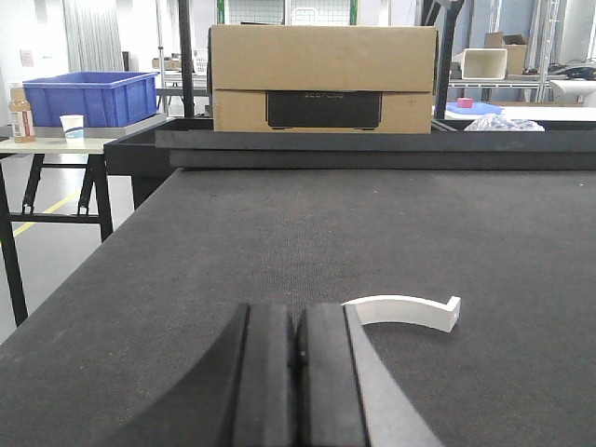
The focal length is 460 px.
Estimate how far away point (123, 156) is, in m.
1.333
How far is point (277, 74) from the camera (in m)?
0.935
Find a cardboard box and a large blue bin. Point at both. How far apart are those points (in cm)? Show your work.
Cardboard box: at (280, 78), depth ≈ 93.8 cm
Large blue bin: at (113, 98), depth ≈ 147.6 cm
Offset across the image ≈ 54.9 cm
Depth offset = 147.6 − 93.8 = 53.8 cm
Straight-line distance = √(offset across the image² + depth offset²) = √(54.9² + 53.8²) = 76.9 cm
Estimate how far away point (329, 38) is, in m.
0.924
